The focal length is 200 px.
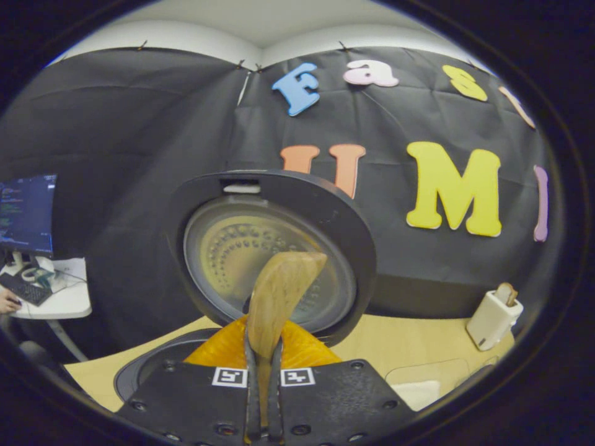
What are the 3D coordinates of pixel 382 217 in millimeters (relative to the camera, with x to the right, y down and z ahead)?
(280, -25, 627)

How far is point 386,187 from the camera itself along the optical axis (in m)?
0.63

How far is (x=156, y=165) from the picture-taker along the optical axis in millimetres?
652

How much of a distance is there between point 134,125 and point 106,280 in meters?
0.80

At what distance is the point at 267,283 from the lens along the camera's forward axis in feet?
0.32

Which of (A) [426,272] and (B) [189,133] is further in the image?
(B) [189,133]

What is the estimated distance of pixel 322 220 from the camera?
12.1 centimetres

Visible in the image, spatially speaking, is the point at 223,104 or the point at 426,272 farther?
the point at 223,104

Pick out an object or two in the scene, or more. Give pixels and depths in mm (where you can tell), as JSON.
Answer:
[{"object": "wooden spoon", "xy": [282, 292], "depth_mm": 99}, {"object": "white chopstick holder", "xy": [492, 322]}, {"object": "lid", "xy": [268, 251]}]

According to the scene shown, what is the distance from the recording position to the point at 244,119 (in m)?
0.84

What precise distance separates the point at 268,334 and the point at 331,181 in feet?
2.25

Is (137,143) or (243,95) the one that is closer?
(137,143)

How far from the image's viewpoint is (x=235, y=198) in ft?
0.43

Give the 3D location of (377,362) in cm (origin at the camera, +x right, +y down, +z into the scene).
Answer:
(20.7, 34.6, 33.5)

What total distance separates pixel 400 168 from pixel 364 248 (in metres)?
0.62

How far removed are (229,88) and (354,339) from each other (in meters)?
1.26

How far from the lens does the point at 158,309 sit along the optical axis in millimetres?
699

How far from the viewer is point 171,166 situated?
2.245 feet
